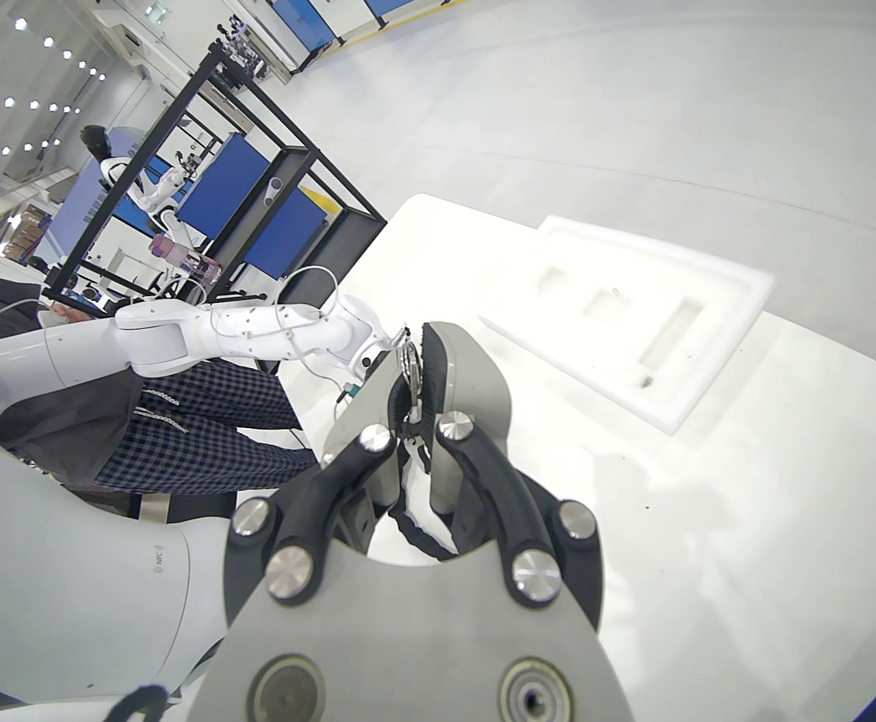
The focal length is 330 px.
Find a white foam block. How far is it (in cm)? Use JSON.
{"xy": [643, 319], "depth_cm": 38.8}
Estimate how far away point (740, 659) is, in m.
0.25
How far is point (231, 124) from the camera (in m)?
4.52
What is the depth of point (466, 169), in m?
1.84
